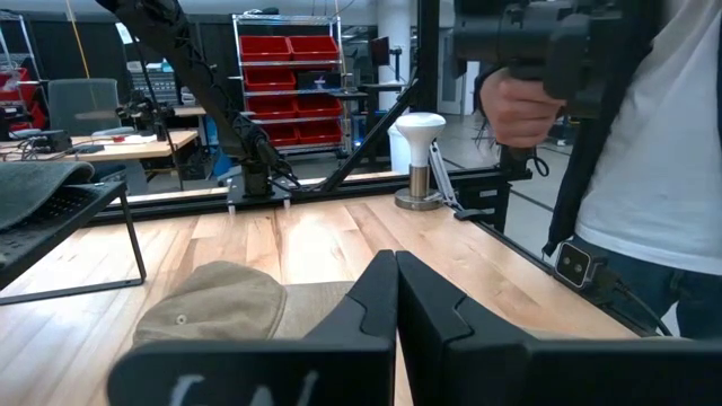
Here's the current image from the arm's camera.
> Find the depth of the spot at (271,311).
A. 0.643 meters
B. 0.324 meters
B.
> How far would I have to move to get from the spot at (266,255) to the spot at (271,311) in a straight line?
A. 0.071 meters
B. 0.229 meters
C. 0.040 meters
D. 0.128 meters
B.
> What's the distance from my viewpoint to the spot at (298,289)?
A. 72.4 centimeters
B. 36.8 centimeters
B.
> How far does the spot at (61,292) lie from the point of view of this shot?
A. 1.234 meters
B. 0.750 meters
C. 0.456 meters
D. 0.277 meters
C.
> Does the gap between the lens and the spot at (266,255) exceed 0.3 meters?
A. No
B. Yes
B.
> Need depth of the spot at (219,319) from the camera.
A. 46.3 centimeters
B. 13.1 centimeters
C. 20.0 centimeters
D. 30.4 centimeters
D.
